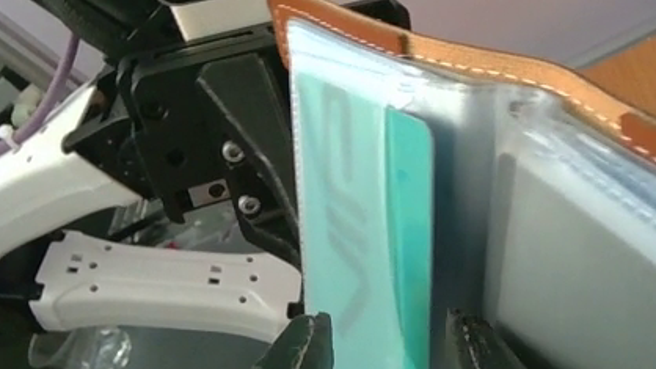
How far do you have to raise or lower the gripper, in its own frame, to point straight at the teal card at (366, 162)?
The up/down move of the end effector in its own frame that lines it up with the teal card at (366, 162) is 2.3 centimeters up.
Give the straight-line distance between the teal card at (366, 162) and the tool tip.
The fingertips are 2.9 centimeters from the teal card at (366, 162).
